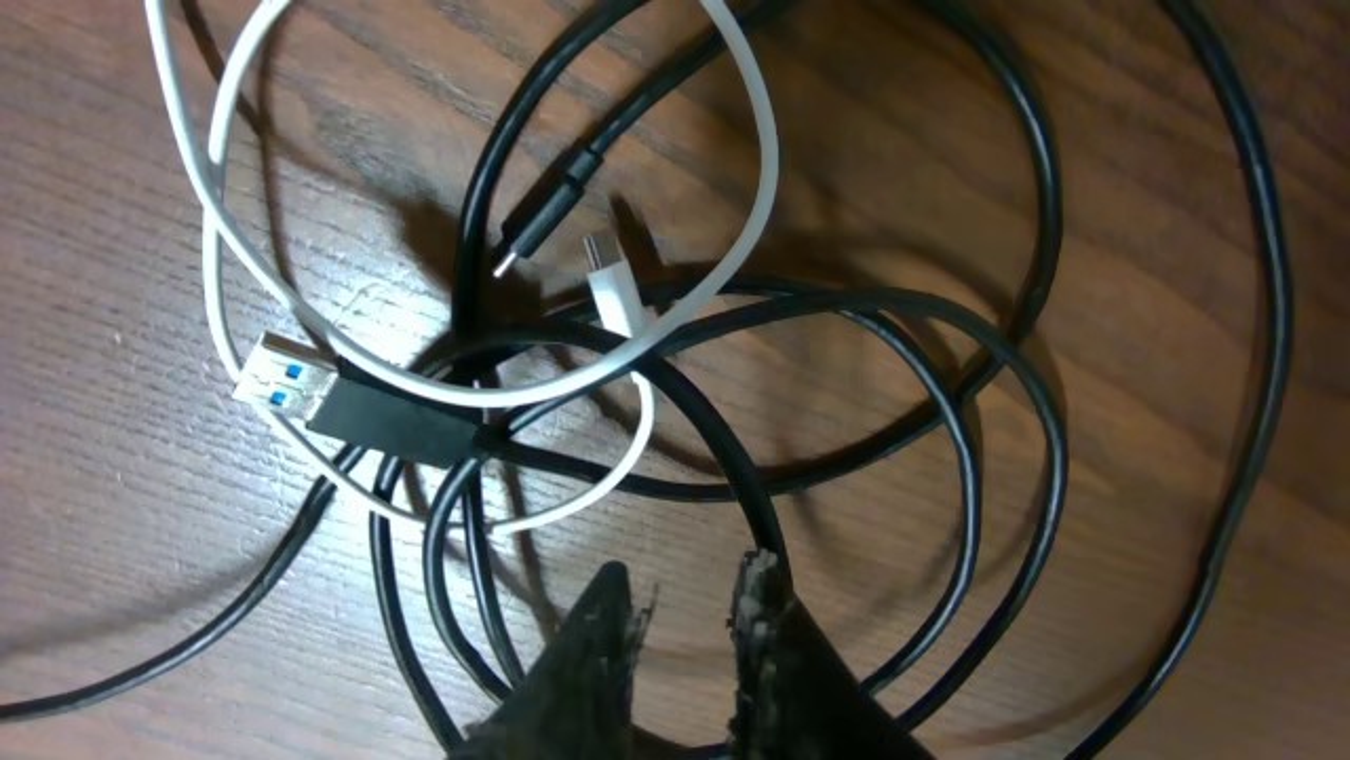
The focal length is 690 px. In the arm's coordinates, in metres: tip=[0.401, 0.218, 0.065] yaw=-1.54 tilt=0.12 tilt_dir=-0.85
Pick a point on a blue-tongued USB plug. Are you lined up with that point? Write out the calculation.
Blue-tongued USB plug: at (285, 376)
Where the gripper would land: (643, 432)
Error right in the image ≈ -0.069 m
Error up in the image ≈ 0.019 m
Image right, in the arm's axes = (cos(yaw), sin(yaw)) = (cos(-1.54), sin(-1.54)) = (0.031, -1.000)
Image up, in the arm's axes = (-sin(yaw), cos(yaw)) = (1.000, 0.031)
Move = error right · image right + error up · image up = -0.069 · (0.031, -1.000) + 0.019 · (1.000, 0.031) = (0.017, 0.070) m
Goal = tip + move = (0.401, 0.218) + (0.017, 0.070) = (0.418, 0.288) m
Distance to move = √(0.017² + 0.070²) = 0.072 m
Lined up (within 0.02 m)? 0.072 ≥ 0.02, so no
